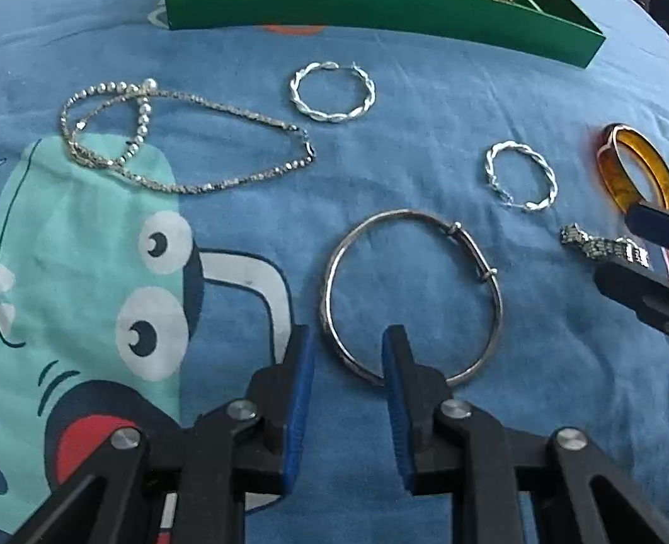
### What's the 3D distance the spot at pixel 383,121 to the green tray located at 291,8?
Taking depth into account, the spot at pixel 383,121 and the green tray located at 291,8 are 88 millimeters apart.

### Is the green tray located at 291,8 less than 74 millimeters from the camera? Reply YES or NO.
NO

### Work out how far the spot at pixel 554,319 is from the camera's viewpoint.
The spot at pixel 554,319 appears at a camera distance of 140 millimeters.

### How far apart are the silver watch located at 603,246 and the spot at pixel 256,179 in real space, point to point?
The segment joining the silver watch located at 603,246 and the spot at pixel 256,179 has a length of 158 millimeters.

### Give me the range from the camera to the silver watch located at 603,246.
From the look of it, the silver watch located at 603,246 is 149 millimeters from the camera.

### How far from the spot at pixel 554,319 is the spot at pixel 608,150?
A straight line from the spot at pixel 608,150 to the spot at pixel 554,319 would be 110 millimeters long.

### How much distance separates the camera from the spot at pixel 256,179?
In camera coordinates, the spot at pixel 256,179 has a depth of 146 millimeters.

